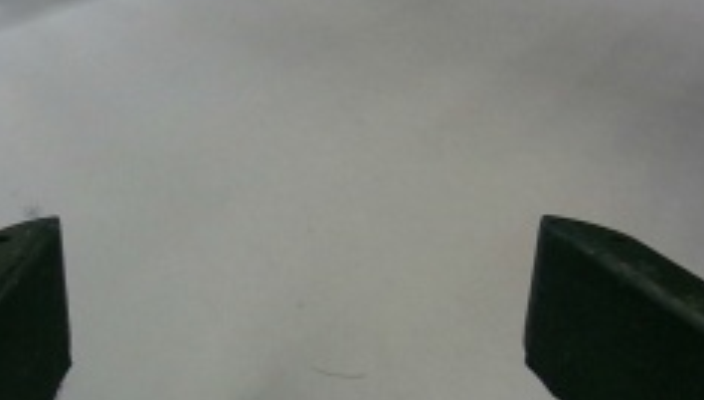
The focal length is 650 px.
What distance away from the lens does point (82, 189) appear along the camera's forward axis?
7.52 inches

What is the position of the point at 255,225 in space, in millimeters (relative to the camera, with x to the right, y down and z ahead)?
(-31, 8, 202)

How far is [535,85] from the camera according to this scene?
0.31 m

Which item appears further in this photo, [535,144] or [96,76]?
[535,144]

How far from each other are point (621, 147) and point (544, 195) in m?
0.06

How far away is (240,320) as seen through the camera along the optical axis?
0.18 m

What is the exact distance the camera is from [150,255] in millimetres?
181

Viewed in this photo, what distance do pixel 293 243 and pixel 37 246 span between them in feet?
0.41

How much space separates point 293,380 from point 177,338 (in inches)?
1.28

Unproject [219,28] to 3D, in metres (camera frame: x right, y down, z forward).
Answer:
(-0.057, -0.074, 0.274)

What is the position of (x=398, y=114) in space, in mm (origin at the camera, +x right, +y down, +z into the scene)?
(17, -34, 264)

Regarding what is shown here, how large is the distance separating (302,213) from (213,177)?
3.2 centimetres

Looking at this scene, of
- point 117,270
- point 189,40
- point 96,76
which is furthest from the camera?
point 189,40

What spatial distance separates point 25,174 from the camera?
18.8cm

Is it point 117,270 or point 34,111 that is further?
point 34,111

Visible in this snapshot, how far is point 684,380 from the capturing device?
0.08 m

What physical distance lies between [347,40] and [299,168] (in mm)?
93

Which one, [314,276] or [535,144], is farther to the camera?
[535,144]

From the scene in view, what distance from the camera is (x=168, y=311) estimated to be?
17.0cm

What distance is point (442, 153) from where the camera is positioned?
25.4 centimetres

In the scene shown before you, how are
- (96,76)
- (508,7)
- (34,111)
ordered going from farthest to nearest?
(508,7)
(96,76)
(34,111)

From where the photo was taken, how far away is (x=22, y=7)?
248 mm

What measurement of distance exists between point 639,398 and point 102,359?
0.12m
